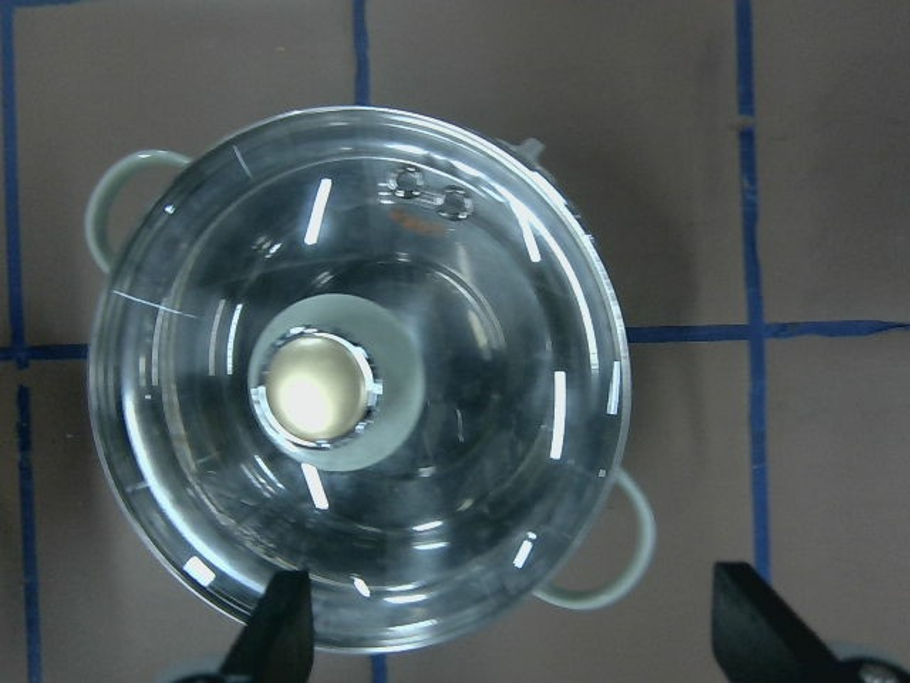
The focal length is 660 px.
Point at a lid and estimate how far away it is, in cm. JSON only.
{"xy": [359, 370], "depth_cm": 23.2}
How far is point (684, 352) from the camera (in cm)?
41.6
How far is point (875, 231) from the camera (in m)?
0.407
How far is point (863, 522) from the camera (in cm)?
41.0
